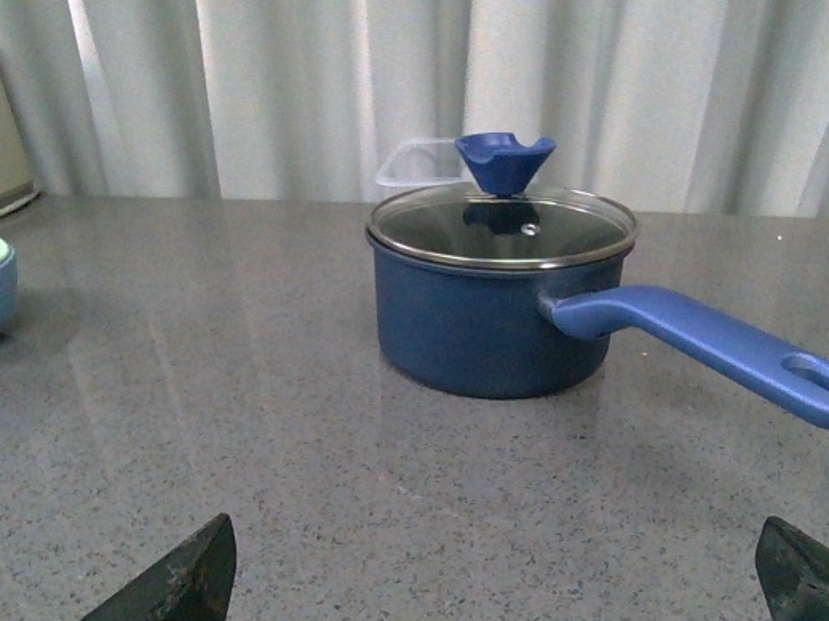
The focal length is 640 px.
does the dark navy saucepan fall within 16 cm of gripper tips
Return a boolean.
false
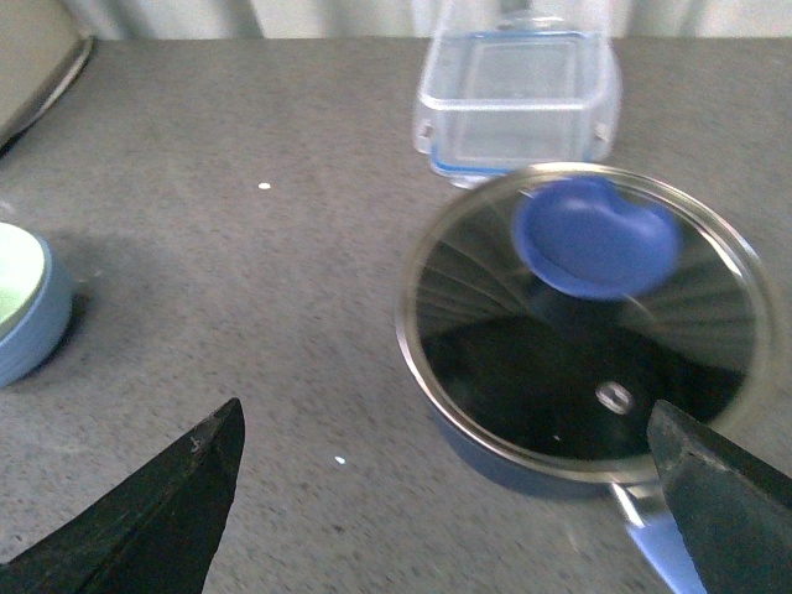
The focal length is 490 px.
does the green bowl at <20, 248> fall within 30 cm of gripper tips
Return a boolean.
false
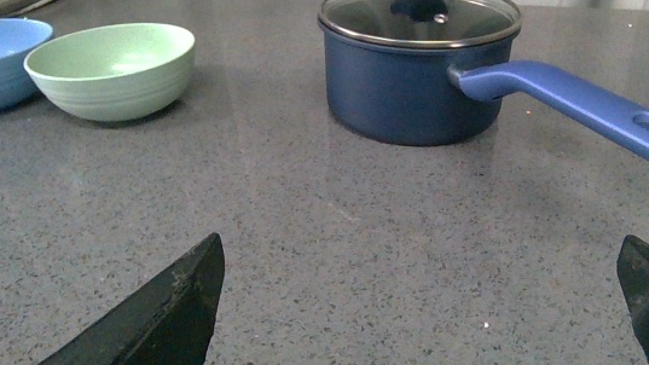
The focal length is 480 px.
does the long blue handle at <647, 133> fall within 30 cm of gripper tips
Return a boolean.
true
